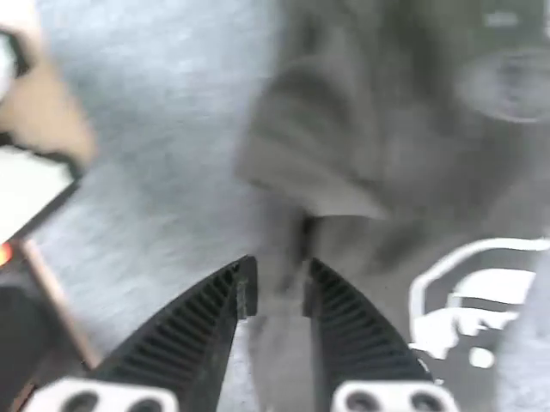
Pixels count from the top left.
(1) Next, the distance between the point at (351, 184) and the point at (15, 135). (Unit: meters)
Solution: Roughly 0.158 meters
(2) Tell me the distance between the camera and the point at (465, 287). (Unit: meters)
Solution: Roughly 0.209 meters
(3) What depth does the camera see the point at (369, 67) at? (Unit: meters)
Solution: Roughly 0.158 meters
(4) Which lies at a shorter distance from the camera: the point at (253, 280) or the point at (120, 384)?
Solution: The point at (120, 384)
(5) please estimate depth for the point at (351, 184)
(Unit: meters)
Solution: Roughly 0.182 meters
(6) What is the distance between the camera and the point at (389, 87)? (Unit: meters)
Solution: Roughly 0.162 meters
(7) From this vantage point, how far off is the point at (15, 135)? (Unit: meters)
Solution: Roughly 0.180 meters
